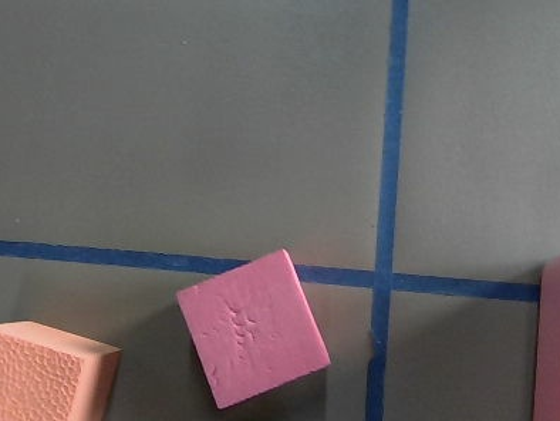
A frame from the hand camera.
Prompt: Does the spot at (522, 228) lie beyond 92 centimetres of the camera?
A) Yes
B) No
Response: B) No

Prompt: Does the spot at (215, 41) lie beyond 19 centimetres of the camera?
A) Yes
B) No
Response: A) Yes

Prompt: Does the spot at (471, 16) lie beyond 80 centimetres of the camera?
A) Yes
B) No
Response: B) No

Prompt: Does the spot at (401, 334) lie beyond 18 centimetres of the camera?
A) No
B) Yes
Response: B) Yes

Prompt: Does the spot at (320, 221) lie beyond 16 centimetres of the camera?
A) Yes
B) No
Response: A) Yes

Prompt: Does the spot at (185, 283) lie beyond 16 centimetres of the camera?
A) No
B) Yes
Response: B) Yes

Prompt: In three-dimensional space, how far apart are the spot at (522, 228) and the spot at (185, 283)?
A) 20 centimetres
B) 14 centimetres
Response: A) 20 centimetres

